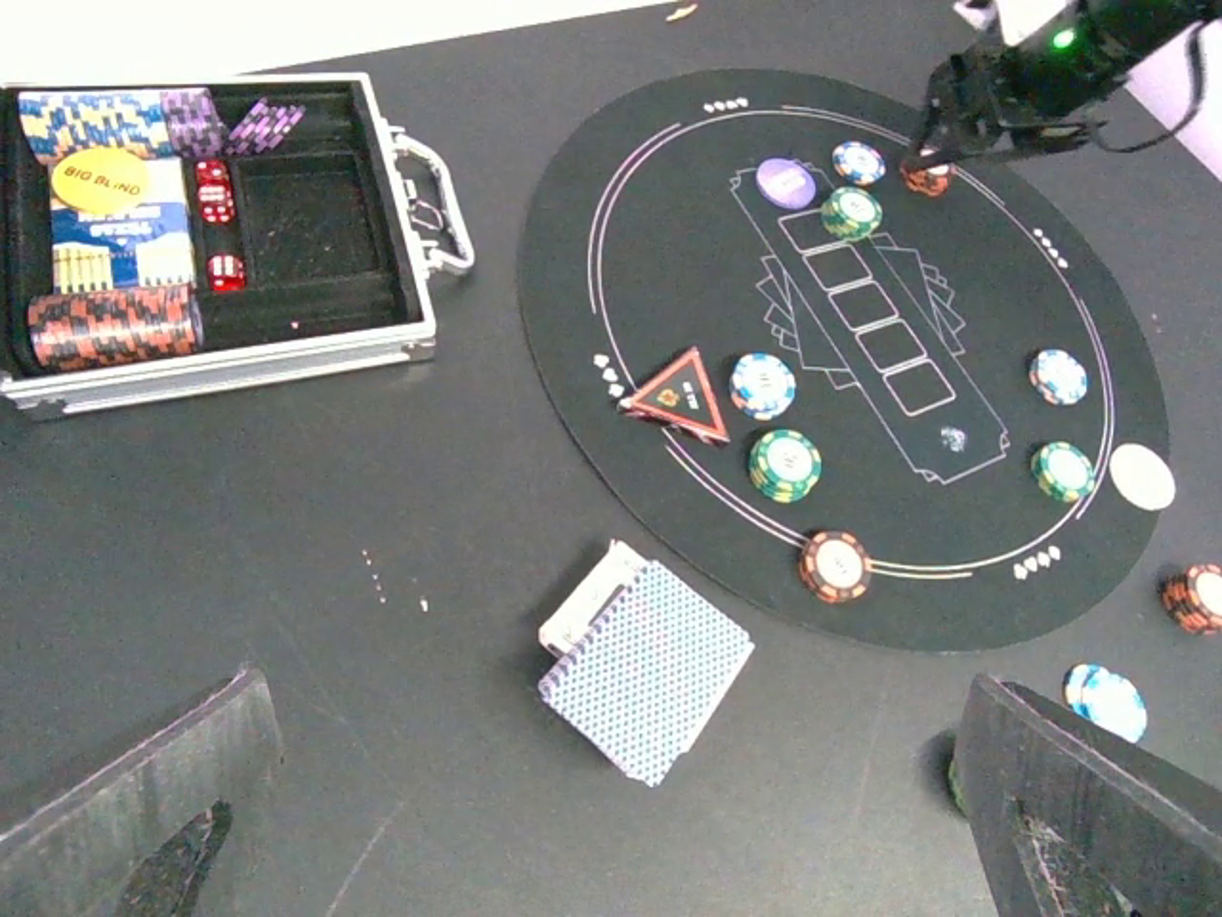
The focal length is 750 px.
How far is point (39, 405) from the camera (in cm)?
36.5
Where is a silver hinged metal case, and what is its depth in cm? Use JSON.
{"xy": [340, 230], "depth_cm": 45.6}
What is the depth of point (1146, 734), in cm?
43.3
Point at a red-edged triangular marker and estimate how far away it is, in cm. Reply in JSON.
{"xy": [676, 400], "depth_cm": 44.9}
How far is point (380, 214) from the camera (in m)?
0.447
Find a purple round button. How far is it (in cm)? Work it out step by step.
Location: (783, 180)
Edge pixels: (764, 161), (807, 205)
Span in pixels = sqrt((807 - 764)^2 + (205 - 161)^2) = 62 px
Actual span: about 4.8 cm
Depth = focal length * actual span / span in pixels = 750 * 4.8 / 62 = 58.1 cm
